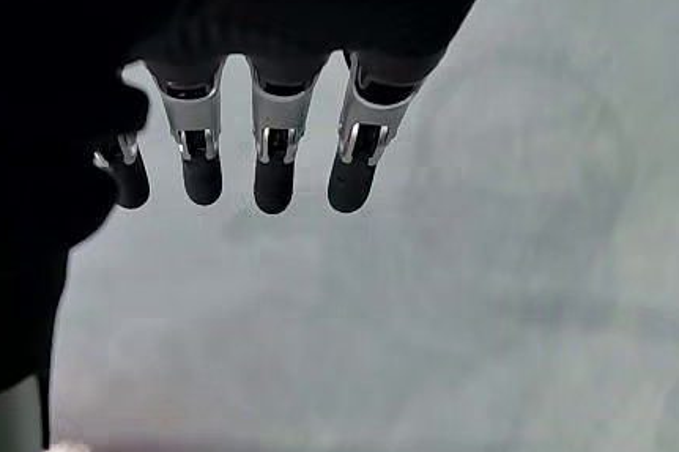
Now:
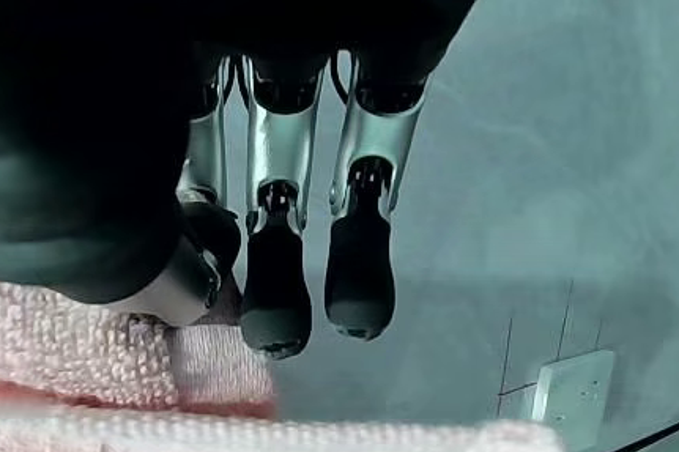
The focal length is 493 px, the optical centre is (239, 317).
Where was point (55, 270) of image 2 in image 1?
on the gripper
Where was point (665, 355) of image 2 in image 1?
out of view
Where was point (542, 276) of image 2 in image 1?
out of view
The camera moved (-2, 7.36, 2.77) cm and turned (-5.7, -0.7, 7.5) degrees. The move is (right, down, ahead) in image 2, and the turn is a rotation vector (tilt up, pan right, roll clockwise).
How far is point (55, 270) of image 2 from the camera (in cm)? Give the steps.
Same point in image 1: it moves with the camera, so can't triangulate
Estimated depth: about 6.7 cm
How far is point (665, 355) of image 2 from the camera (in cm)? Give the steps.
Same point in image 1: out of view, so can't triangulate
Estimated depth: about 44.9 cm
